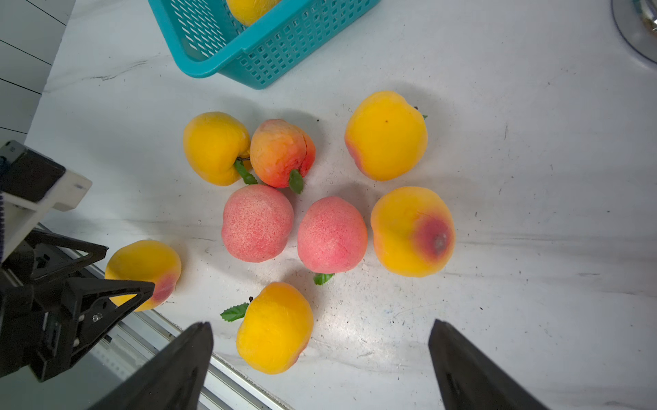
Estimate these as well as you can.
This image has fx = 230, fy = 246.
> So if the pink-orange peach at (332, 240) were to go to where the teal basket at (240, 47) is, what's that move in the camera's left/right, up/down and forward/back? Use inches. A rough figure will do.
3 inches to the left, 6 inches up, 0 inches back
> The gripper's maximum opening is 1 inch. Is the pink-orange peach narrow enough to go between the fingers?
no
